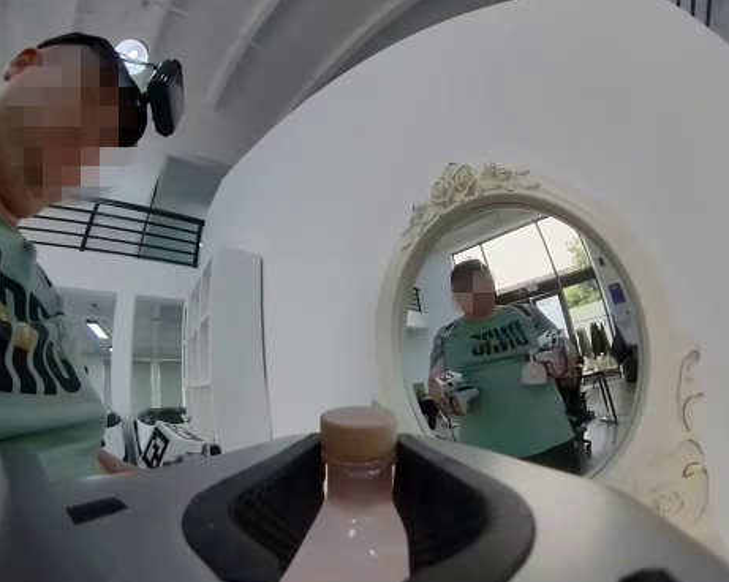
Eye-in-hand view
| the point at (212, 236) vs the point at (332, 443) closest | the point at (332, 443) |
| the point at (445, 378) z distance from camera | 1.6 ft |
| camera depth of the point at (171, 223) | 9.1 ft |
